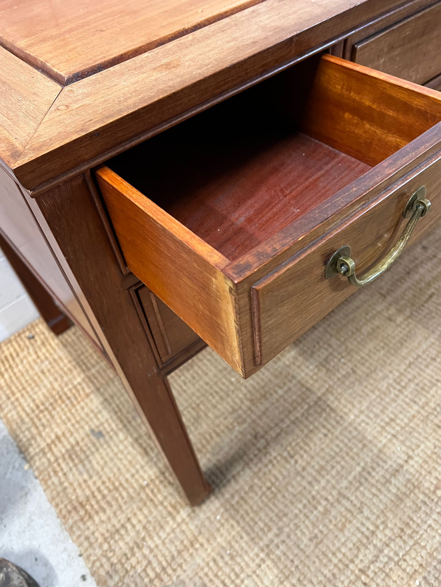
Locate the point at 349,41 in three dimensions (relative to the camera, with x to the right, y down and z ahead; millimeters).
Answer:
(130, -255, 450)

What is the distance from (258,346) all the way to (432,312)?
777 mm

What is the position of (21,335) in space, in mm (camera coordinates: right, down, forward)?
(-467, 99, 1047)

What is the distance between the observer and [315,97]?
48cm

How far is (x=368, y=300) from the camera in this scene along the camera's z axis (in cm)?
101

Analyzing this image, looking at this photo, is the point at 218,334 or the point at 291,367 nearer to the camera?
the point at 218,334

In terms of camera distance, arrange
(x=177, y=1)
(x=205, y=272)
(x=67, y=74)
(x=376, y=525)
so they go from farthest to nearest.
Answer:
(x=376, y=525), (x=177, y=1), (x=67, y=74), (x=205, y=272)

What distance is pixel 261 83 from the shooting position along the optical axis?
546 millimetres

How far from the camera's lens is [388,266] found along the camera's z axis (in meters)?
0.36

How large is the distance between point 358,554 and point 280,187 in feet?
1.94

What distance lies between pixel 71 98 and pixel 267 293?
0.69ft

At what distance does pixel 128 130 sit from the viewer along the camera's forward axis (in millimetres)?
324

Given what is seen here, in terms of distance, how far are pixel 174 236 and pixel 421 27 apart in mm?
440

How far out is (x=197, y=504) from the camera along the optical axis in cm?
77

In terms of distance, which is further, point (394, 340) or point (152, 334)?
point (394, 340)

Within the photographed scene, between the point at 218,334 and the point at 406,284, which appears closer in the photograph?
the point at 218,334

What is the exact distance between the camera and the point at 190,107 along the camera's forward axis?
13.8 inches

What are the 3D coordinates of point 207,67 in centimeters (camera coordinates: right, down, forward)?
(-1, -18, 35)

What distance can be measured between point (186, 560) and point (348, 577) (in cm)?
25

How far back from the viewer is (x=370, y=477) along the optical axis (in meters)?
0.77

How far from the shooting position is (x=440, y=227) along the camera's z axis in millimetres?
1128

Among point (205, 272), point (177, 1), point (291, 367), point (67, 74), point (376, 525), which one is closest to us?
point (205, 272)

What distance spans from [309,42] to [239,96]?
19cm
